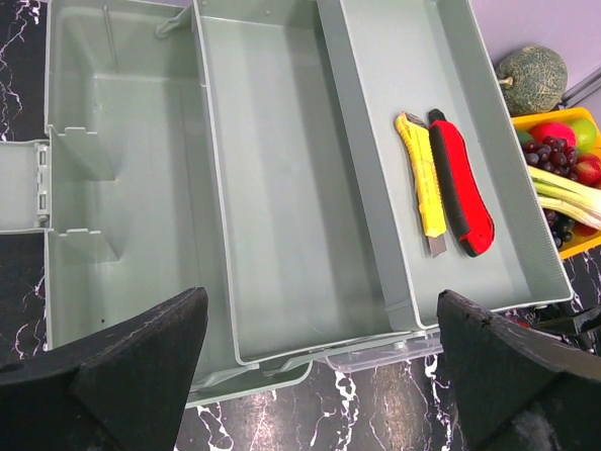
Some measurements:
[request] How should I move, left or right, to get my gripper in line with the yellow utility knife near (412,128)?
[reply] Right.
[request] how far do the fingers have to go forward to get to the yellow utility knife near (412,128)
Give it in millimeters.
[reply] 254 millimeters.
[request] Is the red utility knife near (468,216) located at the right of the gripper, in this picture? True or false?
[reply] True.
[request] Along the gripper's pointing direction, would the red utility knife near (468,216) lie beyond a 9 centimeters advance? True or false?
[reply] True.
